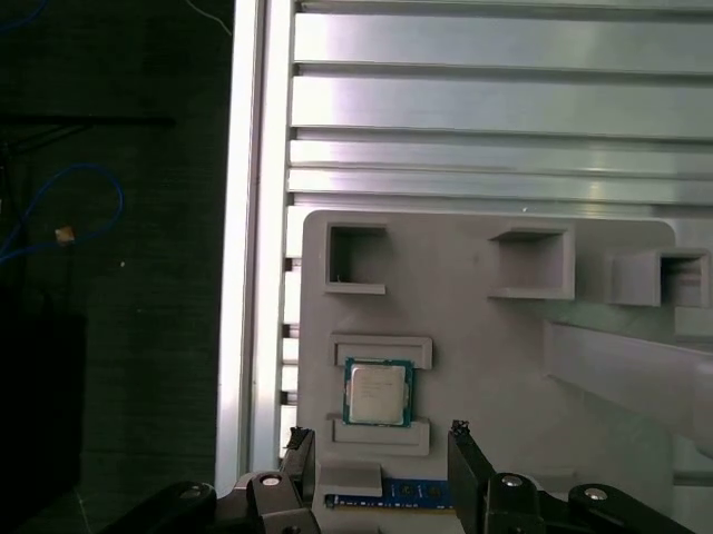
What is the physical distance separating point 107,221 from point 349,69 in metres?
1.09

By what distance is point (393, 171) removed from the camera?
266 millimetres

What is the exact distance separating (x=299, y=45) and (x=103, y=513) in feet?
4.24

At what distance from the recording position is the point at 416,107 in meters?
0.27

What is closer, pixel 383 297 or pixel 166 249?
pixel 383 297

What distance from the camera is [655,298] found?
0.21 meters

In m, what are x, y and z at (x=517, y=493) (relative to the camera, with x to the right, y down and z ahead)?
(0.036, 0.050, 0.099)

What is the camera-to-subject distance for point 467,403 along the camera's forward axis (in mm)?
254

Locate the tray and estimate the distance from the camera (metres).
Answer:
(501, 356), 0.255 metres

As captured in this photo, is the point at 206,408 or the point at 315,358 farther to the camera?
the point at 206,408

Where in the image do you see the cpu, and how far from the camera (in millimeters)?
(378, 392), 241 millimeters

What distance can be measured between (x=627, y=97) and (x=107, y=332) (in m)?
1.21

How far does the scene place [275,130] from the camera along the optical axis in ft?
0.88

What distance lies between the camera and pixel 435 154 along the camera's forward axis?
0.27m

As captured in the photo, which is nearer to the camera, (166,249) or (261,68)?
(261,68)

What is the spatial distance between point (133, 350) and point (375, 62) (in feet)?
3.59

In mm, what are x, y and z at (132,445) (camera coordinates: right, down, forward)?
(-577, 445, 1119)

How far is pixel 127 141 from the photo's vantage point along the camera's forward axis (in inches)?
45.17

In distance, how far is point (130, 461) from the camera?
3.669ft
